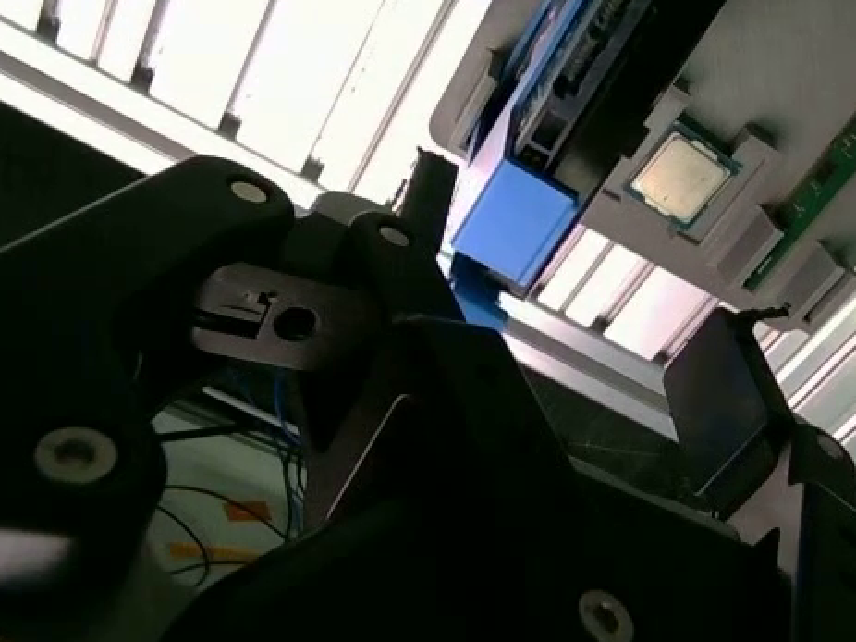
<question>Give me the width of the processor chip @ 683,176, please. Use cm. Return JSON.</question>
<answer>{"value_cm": 3.1}</answer>
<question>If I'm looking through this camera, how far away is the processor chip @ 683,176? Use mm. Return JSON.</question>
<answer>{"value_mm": 311}</answer>
